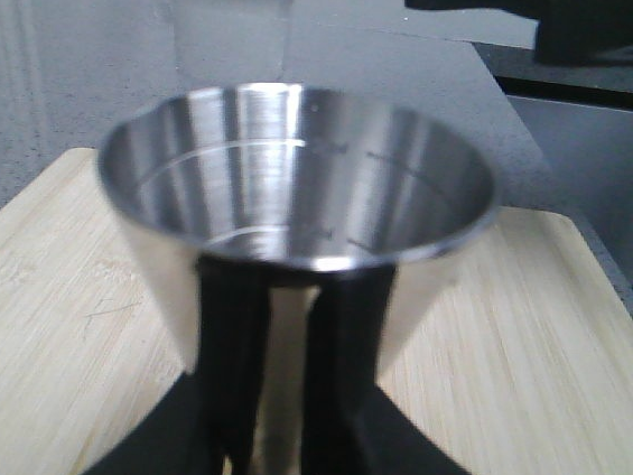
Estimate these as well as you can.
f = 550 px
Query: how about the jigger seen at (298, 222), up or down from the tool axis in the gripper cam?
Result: Up.
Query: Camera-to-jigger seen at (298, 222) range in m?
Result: 0.088 m.
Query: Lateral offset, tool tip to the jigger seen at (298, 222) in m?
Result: 0.004 m to the right.
